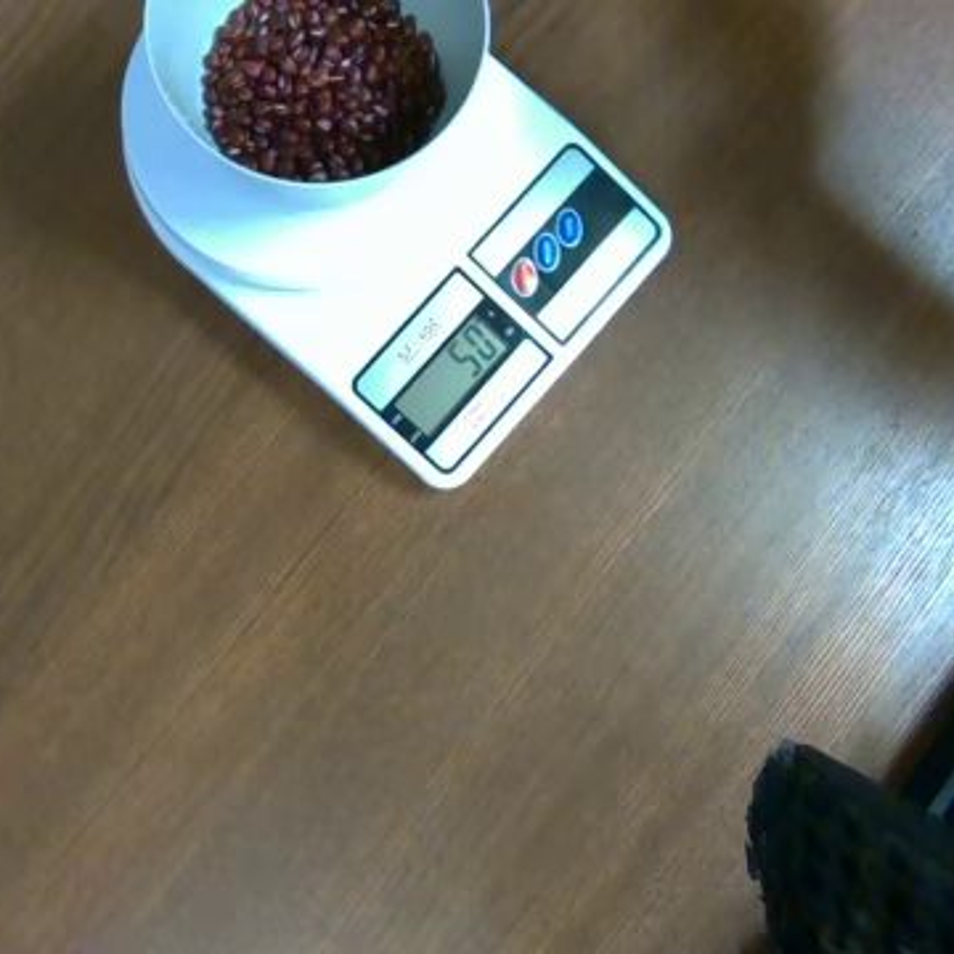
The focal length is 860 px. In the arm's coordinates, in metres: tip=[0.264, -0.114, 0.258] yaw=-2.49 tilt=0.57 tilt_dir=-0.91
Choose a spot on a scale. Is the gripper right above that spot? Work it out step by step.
Scale: pixel (435, 290)
Going straight down, the gripper lands at: (365, 631)
Offset right in the image ≈ 0.028 m
Offset up in the image ≈ 0.140 m
Image right, in the arm's axes = (cos(yaw), sin(yaw)) = (cos(-2.49), sin(-2.49)) = (-0.795, -0.606)
Image up, in the arm's axes = (-sin(yaw), cos(yaw)) = (0.606, -0.795)
Move = offset right × image right + offset up × image up = 0.028 × (-0.795, -0.606) + 0.140 × (0.606, -0.795) = (0.063, -0.128) m
New position = tip + move = (0.264, -0.114) + (0.063, -0.128) = (0.327, -0.242) m
Distance to move = √(0.063² + (-0.128)²) = 0.143 m
Lined up (within 0.02 m)? 0.143 ≥ 0.02, so no
